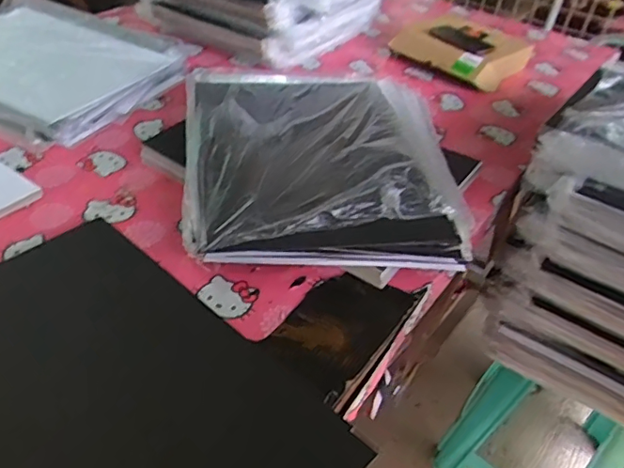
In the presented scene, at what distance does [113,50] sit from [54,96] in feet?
0.613

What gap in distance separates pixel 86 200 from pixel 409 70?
0.946 m

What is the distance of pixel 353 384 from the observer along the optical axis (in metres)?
0.705

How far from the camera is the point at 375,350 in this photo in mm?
739

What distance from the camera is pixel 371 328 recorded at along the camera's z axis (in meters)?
0.759

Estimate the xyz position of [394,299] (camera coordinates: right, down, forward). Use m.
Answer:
(0.123, 0.098, 0.833)

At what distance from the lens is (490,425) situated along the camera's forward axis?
150.6 centimetres

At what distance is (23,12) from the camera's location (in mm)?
1397

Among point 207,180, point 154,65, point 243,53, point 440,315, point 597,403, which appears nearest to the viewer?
point 207,180

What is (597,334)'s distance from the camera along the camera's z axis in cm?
105.1

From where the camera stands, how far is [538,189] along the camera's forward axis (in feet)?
3.781

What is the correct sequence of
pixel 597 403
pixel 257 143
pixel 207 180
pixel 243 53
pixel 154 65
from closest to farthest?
1. pixel 207 180
2. pixel 257 143
3. pixel 597 403
4. pixel 154 65
5. pixel 243 53

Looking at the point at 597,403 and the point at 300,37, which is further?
the point at 300,37

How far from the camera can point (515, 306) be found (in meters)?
1.114

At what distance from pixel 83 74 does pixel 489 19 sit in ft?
5.070

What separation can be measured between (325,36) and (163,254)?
910 mm

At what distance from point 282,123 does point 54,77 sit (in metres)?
0.589

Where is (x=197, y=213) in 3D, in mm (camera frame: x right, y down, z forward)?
(-171, -30, 812)

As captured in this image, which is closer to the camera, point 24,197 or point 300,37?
point 24,197

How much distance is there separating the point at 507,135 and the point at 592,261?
41.3 cm

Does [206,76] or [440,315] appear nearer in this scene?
[206,76]

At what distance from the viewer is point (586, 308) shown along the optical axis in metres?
1.031

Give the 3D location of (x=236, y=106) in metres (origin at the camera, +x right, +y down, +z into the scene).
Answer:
(-0.151, -0.253, 1.085)
